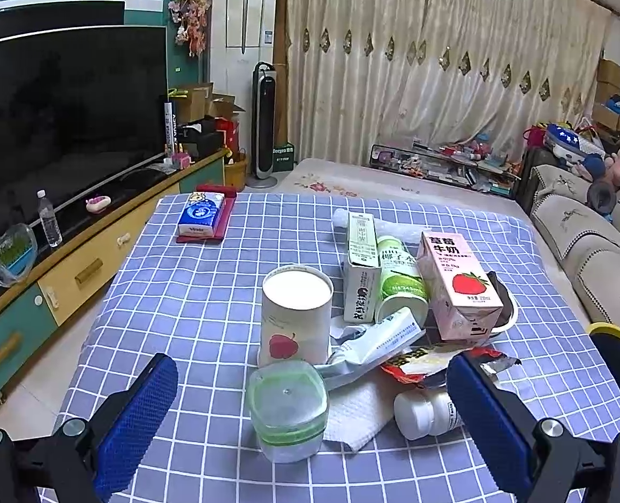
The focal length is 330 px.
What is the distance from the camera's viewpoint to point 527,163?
7.329ft

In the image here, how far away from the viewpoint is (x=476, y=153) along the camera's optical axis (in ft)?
8.023

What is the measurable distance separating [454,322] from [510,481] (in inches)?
7.95

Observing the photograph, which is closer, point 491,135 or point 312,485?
point 312,485

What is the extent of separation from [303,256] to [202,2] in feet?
7.889

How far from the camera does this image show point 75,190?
130.1 cm

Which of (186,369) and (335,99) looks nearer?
(186,369)

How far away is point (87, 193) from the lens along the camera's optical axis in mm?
1360

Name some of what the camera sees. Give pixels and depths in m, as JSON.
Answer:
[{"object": "small white bottle", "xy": [425, 413], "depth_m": 0.209}, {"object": "TV", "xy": [43, 129], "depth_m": 1.013}, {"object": "green carton", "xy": [361, 273], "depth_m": 0.302}, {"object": "tissue pack", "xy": [203, 217], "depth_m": 0.447}, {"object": "pink strawberry milk carton", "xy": [458, 284], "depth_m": 0.257}, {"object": "green lid", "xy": [287, 410], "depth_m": 0.178}]

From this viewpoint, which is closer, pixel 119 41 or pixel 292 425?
pixel 292 425

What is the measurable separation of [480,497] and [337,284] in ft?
0.921

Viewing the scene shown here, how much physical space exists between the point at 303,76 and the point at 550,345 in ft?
9.425

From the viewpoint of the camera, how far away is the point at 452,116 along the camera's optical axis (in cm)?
253.1

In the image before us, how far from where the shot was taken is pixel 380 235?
1.485 ft

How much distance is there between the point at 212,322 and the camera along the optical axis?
32.2cm

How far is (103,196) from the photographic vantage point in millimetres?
1314

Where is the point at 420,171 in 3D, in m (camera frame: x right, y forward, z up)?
(0.879, 2.481, 0.642)

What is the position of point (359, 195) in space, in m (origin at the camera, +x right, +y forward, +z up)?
(0.308, 2.028, 0.352)
